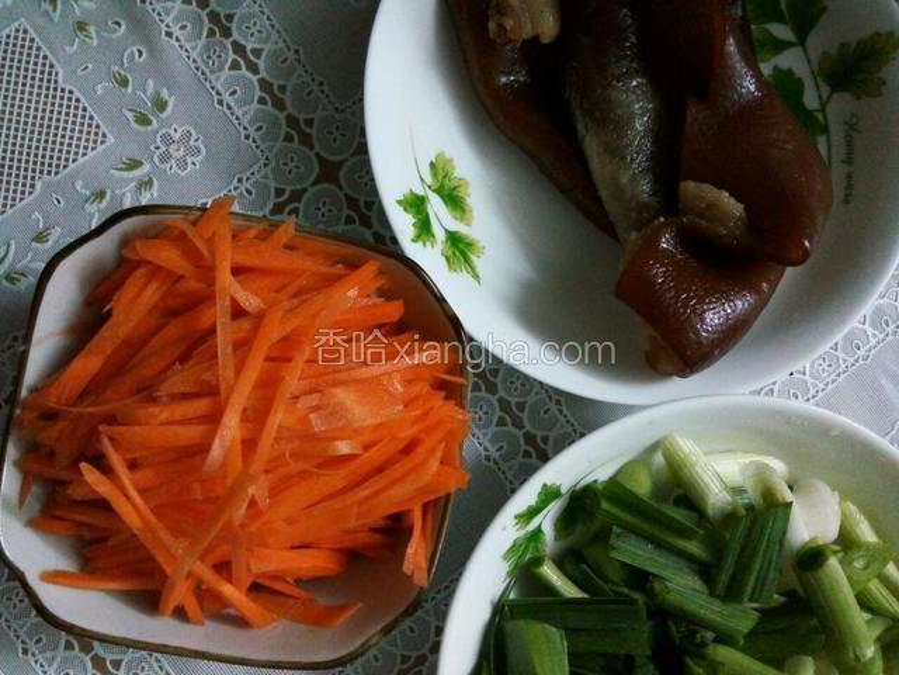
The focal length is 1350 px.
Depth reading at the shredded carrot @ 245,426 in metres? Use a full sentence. Judging by eye, the shredded carrot @ 245,426 is 0.410 metres from the camera.
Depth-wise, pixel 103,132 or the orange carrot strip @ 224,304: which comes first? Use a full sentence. The nearer to the camera, of pixel 103,132 and the orange carrot strip @ 224,304, is the orange carrot strip @ 224,304.
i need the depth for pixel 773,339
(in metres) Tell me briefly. The picture puts pixel 773,339 at a depth of 0.459 metres.
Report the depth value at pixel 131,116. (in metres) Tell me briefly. In camera coordinates, pixel 131,116 has a depth of 0.484 metres.
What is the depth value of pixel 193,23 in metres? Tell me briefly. The camera's distance to pixel 193,23 comes out to 0.486 metres.
